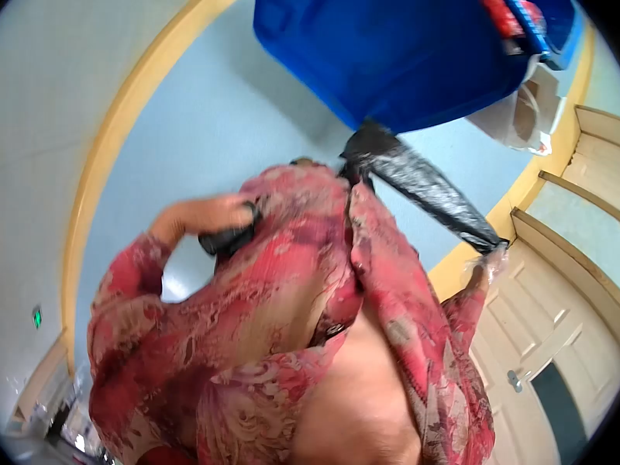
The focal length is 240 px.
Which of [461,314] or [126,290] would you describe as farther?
[461,314]

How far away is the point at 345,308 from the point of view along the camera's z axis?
18.2 cm

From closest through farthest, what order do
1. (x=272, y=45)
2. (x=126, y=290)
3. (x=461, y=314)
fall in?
1. (x=126, y=290)
2. (x=461, y=314)
3. (x=272, y=45)

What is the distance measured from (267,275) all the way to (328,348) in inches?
4.07

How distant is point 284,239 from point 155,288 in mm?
204

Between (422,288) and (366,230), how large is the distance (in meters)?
0.100

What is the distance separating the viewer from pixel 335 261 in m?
0.214

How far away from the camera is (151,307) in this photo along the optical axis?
19.9cm

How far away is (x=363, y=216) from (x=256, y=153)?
0.896 metres

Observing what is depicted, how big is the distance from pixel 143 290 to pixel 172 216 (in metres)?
0.113

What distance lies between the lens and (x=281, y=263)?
0.740 feet

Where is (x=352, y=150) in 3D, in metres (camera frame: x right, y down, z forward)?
(0.077, -0.147, 0.406)

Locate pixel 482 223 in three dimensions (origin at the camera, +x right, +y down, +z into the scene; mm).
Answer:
(392, -18, 434)

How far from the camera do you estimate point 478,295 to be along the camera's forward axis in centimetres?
38.1

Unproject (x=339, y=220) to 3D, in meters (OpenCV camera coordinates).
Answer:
(0.037, -0.015, 0.293)

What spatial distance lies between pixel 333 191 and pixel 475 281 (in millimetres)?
363

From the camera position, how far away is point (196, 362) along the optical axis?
0.465ft

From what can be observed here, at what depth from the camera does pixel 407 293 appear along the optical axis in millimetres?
223

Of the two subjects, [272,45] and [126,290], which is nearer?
[126,290]

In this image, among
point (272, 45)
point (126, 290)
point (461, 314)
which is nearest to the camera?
point (126, 290)

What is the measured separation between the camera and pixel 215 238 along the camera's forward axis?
31.7cm

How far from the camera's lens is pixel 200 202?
0.957 feet

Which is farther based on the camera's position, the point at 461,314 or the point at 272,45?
the point at 272,45
